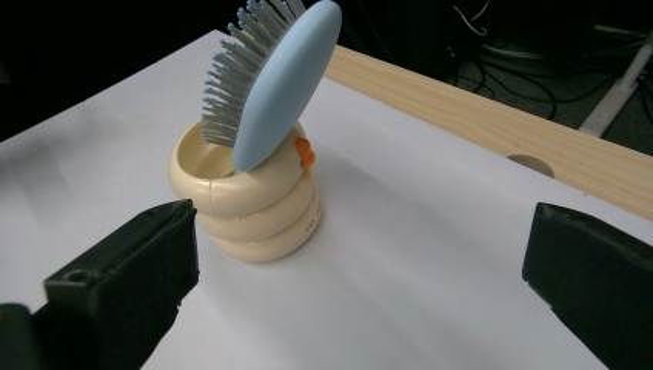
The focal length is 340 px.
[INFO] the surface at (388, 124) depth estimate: 36.7 centimetres
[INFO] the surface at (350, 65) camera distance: 49.6 centimetres
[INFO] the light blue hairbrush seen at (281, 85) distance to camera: 13.6 centimetres
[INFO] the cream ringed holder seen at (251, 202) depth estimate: 22.0 centimetres
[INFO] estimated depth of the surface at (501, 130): 36.4 centimetres
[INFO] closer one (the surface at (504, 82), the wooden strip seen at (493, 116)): the wooden strip seen at (493, 116)
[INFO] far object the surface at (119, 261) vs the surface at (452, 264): the surface at (452, 264)
